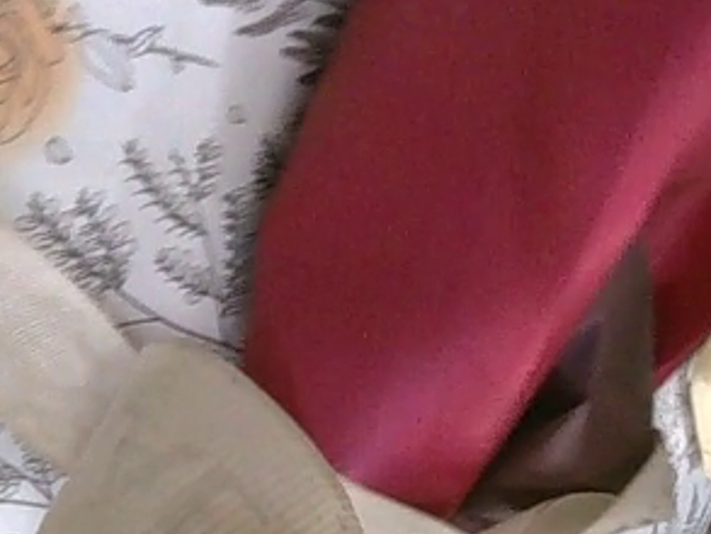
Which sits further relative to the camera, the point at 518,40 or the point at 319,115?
the point at 319,115

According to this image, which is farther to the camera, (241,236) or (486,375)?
(241,236)

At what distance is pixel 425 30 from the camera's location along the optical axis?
161mm

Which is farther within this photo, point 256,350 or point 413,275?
point 256,350

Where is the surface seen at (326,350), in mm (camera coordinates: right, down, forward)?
(-5, 15, 170)

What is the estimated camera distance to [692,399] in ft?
1.508

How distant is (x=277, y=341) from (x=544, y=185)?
0.059 m

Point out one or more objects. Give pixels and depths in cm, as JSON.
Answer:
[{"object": "red paper", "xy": [600, 57], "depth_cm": 14.2}]

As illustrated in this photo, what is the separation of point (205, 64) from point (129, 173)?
23mm

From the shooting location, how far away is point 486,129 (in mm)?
153

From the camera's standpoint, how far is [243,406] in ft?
0.292

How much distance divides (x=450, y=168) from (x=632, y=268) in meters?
0.039

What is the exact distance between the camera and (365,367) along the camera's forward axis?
16.6 cm

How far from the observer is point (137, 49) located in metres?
0.152

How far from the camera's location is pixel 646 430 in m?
0.199

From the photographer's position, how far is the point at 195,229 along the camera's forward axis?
6.84 inches

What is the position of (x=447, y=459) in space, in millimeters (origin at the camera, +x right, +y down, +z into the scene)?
(17, 35, 171)

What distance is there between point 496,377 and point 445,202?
0.101ft
